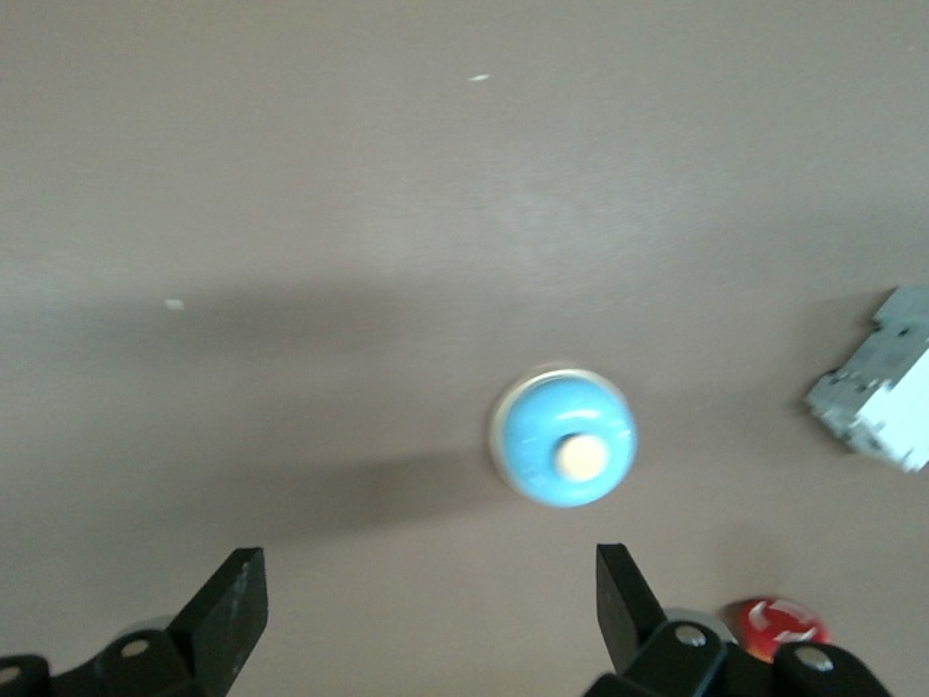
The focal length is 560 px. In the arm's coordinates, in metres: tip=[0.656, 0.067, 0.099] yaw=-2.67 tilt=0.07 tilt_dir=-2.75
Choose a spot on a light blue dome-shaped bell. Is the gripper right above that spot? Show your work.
Light blue dome-shaped bell: at (562, 427)
Going straight down, the gripper lands at: (427, 450)
Error right in the picture ≈ 0.055 m
Error up in the picture ≈ 0.018 m
Picture right, in the arm's axes = (cos(yaw), sin(yaw)) = (cos(-2.67), sin(-2.67)) = (-0.891, -0.454)
Picture up, in the arm's axes = (-sin(yaw), cos(yaw)) = (0.454, -0.891)
Move = error right × picture right + error up × picture up = 0.055 × (-0.891, -0.454) + 0.018 × (0.454, -0.891) = (-0.041, -0.041) m
Target = tip + move = (0.656, 0.067) + (-0.041, -0.041) = (0.615, 0.026) m
Distance to move = √((-0.041)² + (-0.041)²) = 0.058 m
Lined up (within 0.02 m)? 0.058 ≥ 0.02, so no
